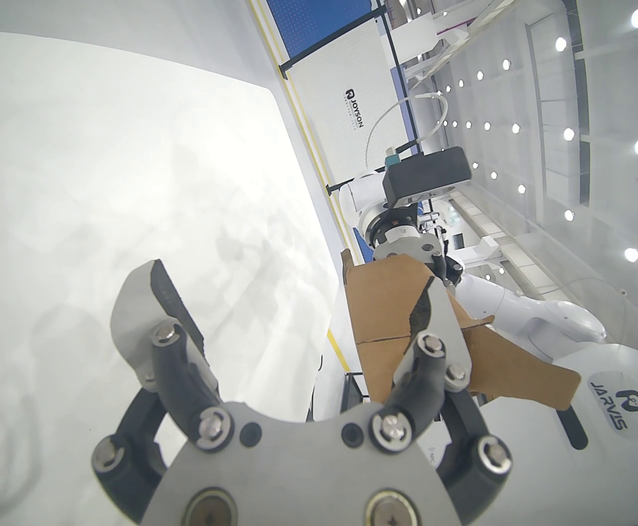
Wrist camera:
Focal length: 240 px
Euclidean distance the surface at <511, 400> to the carton at <379, 310> = 15.8 inches
the carton at <379, 310> observed depth = 7.3 inches
Euclidean the surface at <347, 58>–the surface at <344, 115> = 20.5 inches
d(the surface at <337, 58>, the surface at <361, 218>) = 114.7 inches
measured distance the surface at <69, 266> to the surface at <376, 385> = 9.9 inches
depth reading for the surface at <511, 400> = 15.0 inches
